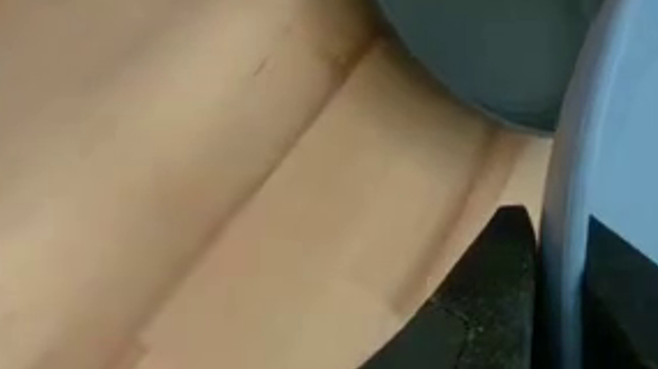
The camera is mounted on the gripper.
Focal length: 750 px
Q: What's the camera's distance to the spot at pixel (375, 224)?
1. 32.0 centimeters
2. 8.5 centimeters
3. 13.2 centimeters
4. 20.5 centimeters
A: 1. 32.0 centimeters
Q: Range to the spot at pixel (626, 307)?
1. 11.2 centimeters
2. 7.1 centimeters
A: 2. 7.1 centimeters
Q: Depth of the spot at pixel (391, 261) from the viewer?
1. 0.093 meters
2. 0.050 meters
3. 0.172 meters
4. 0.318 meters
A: 4. 0.318 meters
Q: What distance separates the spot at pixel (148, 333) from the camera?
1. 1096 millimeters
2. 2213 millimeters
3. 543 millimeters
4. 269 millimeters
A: 4. 269 millimeters
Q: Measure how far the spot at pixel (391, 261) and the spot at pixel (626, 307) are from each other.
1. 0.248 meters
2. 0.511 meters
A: 1. 0.248 meters
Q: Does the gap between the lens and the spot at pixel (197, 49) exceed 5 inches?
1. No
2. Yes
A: 2. Yes
